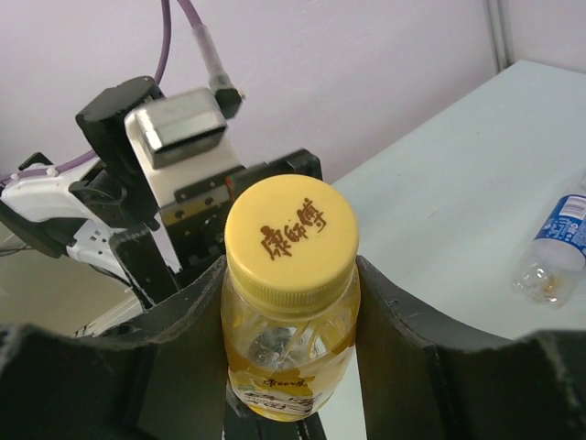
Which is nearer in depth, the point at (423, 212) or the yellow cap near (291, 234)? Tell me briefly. Going with the yellow cap near (291, 234).
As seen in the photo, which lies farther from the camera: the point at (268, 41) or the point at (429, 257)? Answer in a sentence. The point at (268, 41) is deeper.
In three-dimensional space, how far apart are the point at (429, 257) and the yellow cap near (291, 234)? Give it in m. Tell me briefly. About 0.526 m, straight-line.
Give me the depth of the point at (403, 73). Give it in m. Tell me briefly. 0.795 m or so.
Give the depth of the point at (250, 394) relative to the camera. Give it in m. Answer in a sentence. I'd say 0.131 m.
